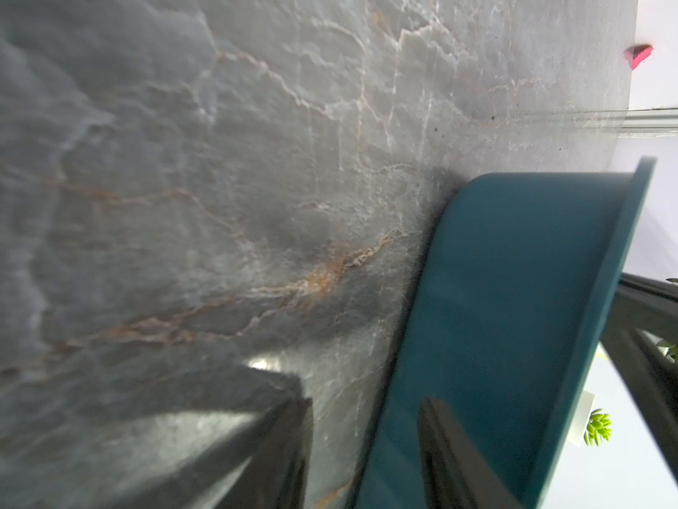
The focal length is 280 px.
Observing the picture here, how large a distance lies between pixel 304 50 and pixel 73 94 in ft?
0.152

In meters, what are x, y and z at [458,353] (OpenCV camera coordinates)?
(0.046, 0.035, 0.107)

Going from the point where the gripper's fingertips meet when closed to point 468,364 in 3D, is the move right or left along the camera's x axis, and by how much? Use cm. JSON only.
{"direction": "right", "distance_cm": 4.0}

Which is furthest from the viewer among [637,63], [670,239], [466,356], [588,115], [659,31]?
[670,239]

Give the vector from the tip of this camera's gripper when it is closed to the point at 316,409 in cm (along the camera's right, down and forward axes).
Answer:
(-1.6, 0.4, 1.2)

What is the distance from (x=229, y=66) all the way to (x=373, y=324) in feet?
0.305

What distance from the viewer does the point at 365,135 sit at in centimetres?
8.9

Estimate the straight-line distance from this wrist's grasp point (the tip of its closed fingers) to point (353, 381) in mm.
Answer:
23

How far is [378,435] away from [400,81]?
140 millimetres

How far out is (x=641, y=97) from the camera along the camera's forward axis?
51.4cm

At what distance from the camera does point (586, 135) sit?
0.309 meters

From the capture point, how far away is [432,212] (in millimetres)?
127

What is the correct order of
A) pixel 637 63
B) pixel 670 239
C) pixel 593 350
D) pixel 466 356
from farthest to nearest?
pixel 670 239 > pixel 637 63 > pixel 466 356 > pixel 593 350

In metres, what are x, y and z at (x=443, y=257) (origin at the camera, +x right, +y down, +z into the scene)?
(0.046, 0.001, 0.121)

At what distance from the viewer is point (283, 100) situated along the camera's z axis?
0.070 m

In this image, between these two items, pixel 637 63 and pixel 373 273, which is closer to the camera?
pixel 373 273

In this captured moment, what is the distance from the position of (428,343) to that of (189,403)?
87 millimetres

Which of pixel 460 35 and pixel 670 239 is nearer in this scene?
pixel 460 35

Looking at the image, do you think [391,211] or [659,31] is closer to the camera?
[391,211]

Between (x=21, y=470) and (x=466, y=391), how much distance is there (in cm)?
11.3

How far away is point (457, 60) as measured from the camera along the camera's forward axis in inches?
4.39

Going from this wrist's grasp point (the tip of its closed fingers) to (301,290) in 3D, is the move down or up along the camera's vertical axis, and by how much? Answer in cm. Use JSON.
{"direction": "up", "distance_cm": 3.9}

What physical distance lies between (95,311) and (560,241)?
122 millimetres

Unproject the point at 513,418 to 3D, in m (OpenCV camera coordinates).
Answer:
(0.056, 0.049, 0.087)

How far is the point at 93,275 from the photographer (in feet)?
0.185

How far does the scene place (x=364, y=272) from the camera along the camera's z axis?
105 mm

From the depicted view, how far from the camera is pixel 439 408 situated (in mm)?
85
